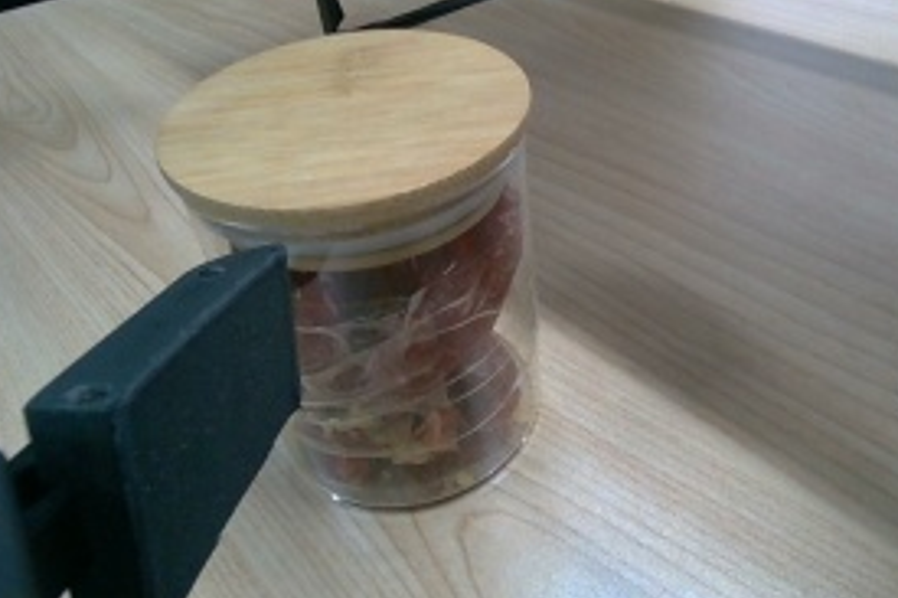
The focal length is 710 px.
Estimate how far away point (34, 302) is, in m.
0.220
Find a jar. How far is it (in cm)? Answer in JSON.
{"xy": [344, 145], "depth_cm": 11.9}
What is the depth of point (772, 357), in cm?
18.8
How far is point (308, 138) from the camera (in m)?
0.121
